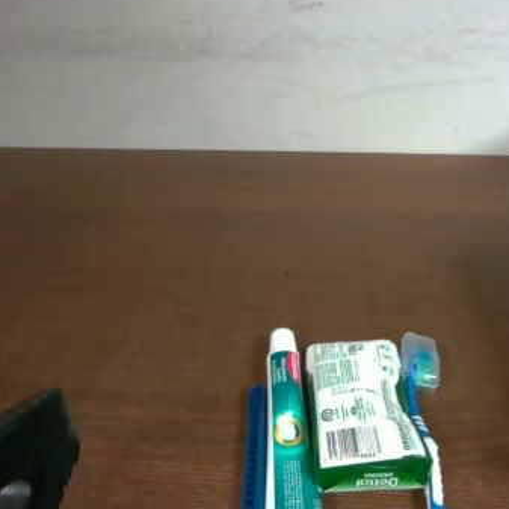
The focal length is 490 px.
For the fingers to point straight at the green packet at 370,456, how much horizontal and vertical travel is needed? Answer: Slide 0.028m to the right and 0.124m down.
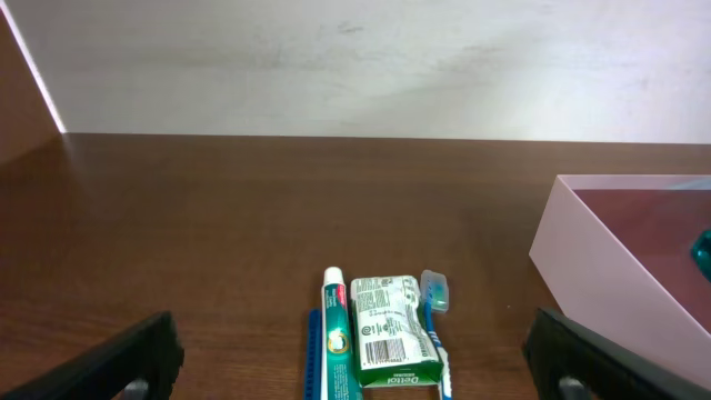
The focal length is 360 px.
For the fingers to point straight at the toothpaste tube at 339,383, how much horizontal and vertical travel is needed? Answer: Slide 0.010m to the left and 0.141m down.
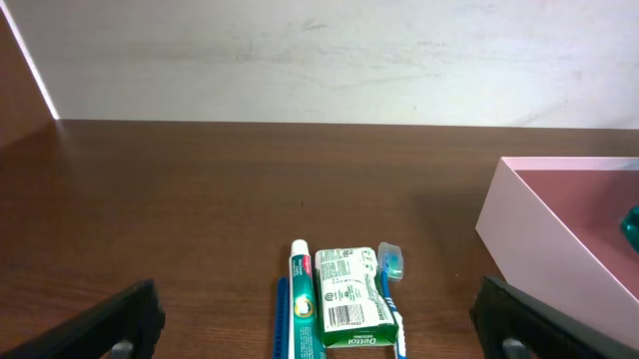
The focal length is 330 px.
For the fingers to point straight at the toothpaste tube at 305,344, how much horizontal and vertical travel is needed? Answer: Slide 0.010m to the left and 0.141m down.
